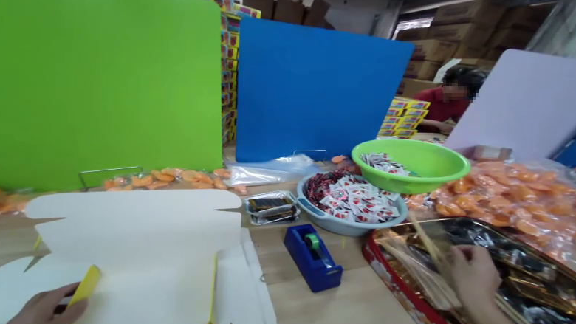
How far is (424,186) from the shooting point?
654 mm

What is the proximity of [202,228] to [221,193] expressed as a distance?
0.092 meters

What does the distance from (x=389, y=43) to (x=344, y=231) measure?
809mm

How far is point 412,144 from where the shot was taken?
0.766 meters

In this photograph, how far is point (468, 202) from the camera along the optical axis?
0.711 metres

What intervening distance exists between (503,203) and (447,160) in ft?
0.763

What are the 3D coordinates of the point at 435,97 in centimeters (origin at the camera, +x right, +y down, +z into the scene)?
(118.7, -68.9, 191.9)

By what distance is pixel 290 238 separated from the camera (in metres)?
0.509

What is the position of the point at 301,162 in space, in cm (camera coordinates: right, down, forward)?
(5.6, 0.5, 97.4)

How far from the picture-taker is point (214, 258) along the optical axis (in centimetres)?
40.2

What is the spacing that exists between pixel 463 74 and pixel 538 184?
1.389 meters

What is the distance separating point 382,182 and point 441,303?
0.358 m

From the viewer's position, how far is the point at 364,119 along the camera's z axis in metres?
0.956

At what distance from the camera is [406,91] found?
336.8 centimetres

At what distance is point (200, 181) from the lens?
2.349 feet

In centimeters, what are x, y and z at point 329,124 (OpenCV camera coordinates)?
(15.8, -19.1, 91.2)

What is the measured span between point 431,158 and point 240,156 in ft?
2.140

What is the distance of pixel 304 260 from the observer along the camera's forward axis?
454mm
